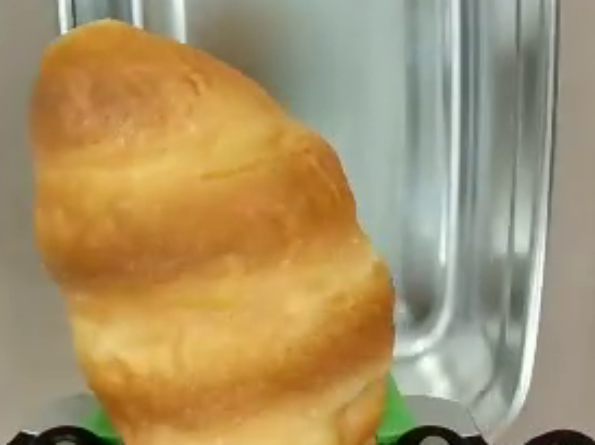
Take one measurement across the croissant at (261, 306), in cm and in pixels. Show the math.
Physical span ≈ 4.3 cm
Edge pixels: (78, 362), (388, 269)
Span in pixels = √((388 - 78)² + (362 - 269)²) = 324 px
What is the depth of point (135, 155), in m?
0.094
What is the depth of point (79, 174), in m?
0.096
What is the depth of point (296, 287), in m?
0.095
